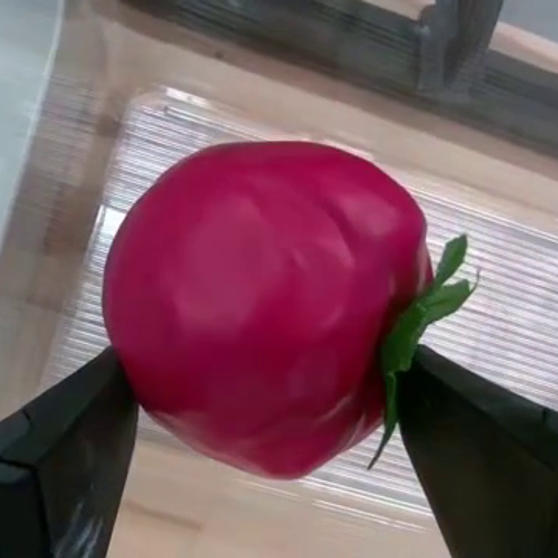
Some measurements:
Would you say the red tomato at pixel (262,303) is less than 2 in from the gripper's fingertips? yes
